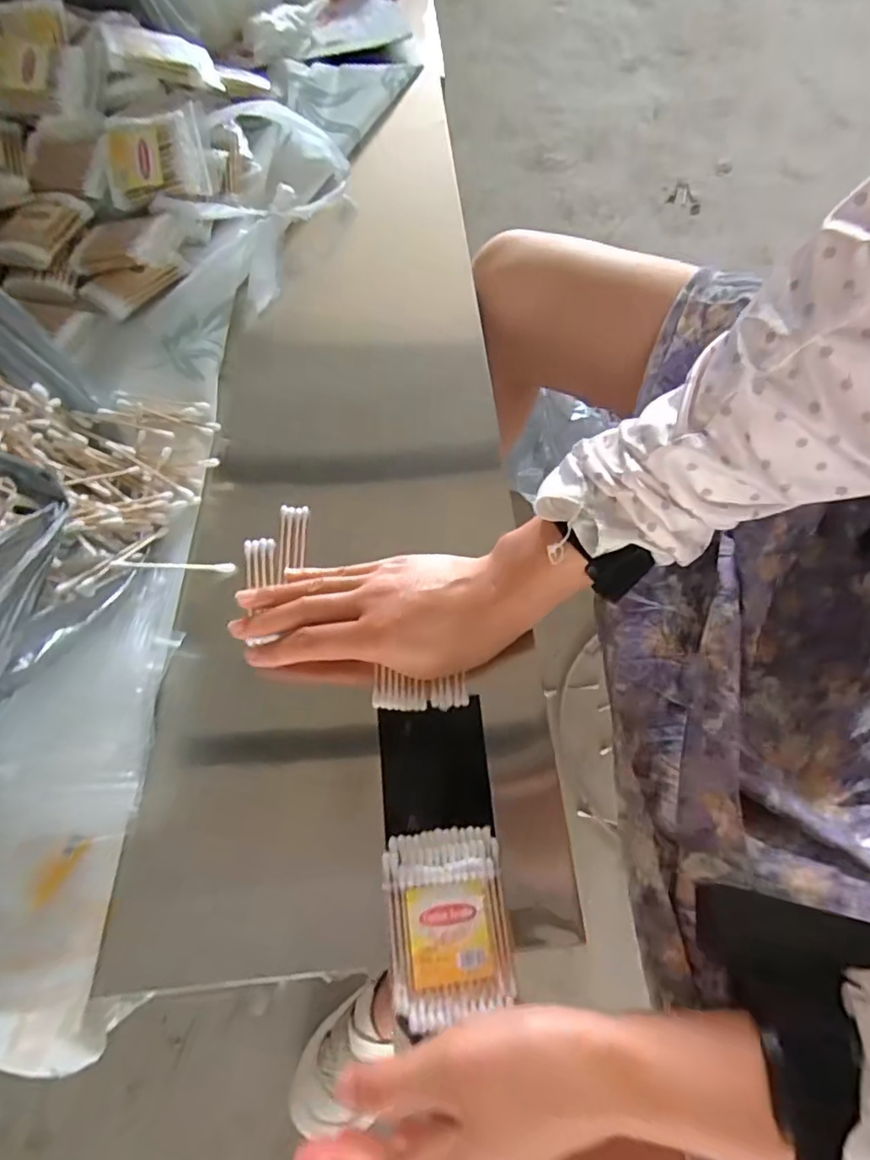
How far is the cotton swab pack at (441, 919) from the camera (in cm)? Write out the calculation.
Endpoints: (431, 830), (455, 1024)
Actual size ≈ 10.0 cm
Size in the image = √((455 − 431)² + (1024 − 830)²) = 195 px
Focal length ≈ 600 px
Distance = focal length × actual size / size in the image = 600 × 10.0 / 195 = 30.8 cm
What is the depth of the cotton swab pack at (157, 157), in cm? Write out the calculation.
Endpoints: (105, 169), (207, 151)
Actual size ≈ 8.3 cm
Size in the image = √((207 − 105)² + (169 − 151)²) = 104 px
Distance = focal length × actual size / size in the image = 600 × 8.3 / 104 = 47.9 cm
